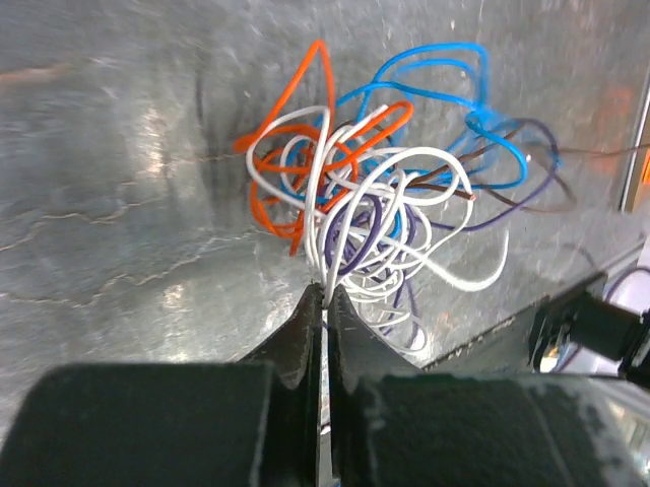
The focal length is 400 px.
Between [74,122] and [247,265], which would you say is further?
[247,265]

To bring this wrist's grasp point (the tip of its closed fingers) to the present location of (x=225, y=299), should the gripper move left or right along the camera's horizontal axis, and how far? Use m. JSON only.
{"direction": "left", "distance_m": 0.040}

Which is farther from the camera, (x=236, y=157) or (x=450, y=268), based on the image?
(x=450, y=268)

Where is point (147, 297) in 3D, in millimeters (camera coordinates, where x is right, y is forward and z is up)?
(-64, 138, -19)

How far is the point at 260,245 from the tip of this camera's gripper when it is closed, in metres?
0.035

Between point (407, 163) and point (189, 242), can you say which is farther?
point (407, 163)

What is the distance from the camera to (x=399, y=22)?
0.170 meters

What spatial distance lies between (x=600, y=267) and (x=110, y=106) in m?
0.600

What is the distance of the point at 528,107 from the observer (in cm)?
26.5

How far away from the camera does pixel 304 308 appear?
11.9cm

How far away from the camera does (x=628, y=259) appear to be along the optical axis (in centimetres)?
62.8

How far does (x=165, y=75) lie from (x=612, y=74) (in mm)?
382

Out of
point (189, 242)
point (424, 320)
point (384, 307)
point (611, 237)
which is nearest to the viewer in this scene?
point (189, 242)

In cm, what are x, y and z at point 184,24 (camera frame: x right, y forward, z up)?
(-4.4, 11.8, 6.6)

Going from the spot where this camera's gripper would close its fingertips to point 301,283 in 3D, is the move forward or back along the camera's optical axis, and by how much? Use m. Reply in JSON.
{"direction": "forward", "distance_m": 0.034}

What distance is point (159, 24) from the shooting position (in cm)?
11.4

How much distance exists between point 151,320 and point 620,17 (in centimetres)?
39.6

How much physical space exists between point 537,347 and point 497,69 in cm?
31.9

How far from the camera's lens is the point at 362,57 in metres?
0.163

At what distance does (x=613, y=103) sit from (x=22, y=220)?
17.72 inches

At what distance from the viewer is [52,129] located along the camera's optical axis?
0.346 feet

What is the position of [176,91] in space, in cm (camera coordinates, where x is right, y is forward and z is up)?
(-4.8, 12.2, 4.7)

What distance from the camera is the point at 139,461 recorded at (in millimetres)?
29

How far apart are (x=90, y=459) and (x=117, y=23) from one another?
0.381ft

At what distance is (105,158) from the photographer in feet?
0.380

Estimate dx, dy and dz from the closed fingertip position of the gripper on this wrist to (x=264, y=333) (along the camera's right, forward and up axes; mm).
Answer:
(-28, 30, -20)

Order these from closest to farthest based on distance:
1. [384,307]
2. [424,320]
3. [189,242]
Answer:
[189,242] → [384,307] → [424,320]
